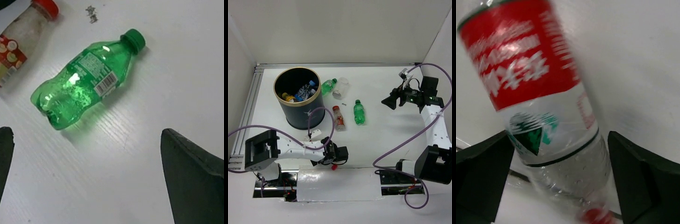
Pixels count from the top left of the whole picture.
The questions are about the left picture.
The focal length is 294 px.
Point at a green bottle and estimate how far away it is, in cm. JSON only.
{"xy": [84, 75], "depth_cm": 33.9}
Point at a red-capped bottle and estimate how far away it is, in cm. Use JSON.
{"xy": [10, 50], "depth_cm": 38.4}
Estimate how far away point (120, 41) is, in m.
0.373
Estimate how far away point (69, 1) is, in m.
0.442
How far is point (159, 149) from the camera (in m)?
0.352
